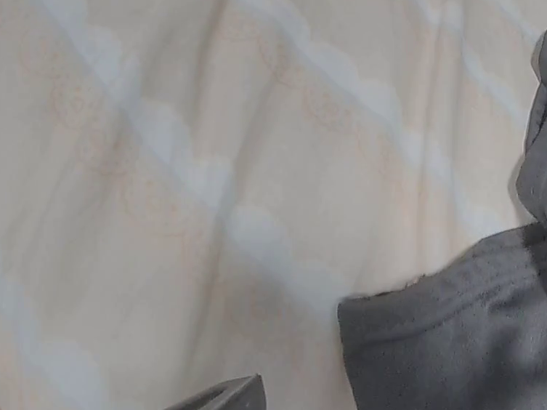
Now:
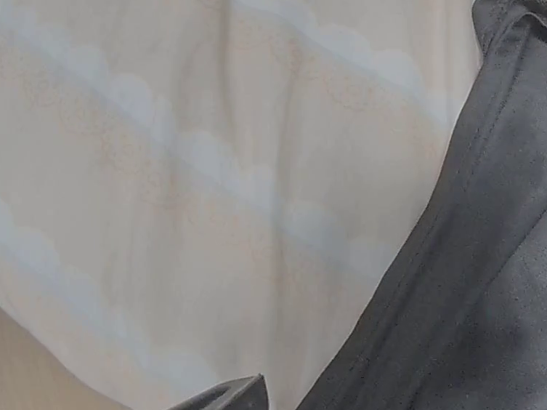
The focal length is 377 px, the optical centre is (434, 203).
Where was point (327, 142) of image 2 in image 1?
[293, 151]
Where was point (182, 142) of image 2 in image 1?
[139, 111]
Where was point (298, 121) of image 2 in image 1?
[269, 123]
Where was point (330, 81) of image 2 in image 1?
[310, 93]
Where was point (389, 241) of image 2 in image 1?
[339, 270]
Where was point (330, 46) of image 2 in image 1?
[317, 60]
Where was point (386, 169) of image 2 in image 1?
[349, 193]
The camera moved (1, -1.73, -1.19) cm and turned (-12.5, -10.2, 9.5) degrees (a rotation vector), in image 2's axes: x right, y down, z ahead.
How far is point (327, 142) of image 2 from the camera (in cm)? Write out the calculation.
Same point in image 1: (293, 151)
Lens distortion: small
Without the rotation = (293, 151) rotated by (12.5, 10.2, -9.5) degrees = (347, 87)
Disparity in y = 87 - 142 = -55 px
Pixels from centre = 87 - 203 = -116 px
Depth = (focal length * move down - pixels from centre * move ahead) / disparity = (377 * (-1.73) - (-116) * (-1.19)) / (-55) = (-652.21 - 138.04) / (-55) = -790.25 / (-55) = 14.4 cm
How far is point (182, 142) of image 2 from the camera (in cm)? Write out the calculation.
Same point in image 1: (139, 111)
Lens distortion: too large to triangulate
Depth ≈ 12.9 cm
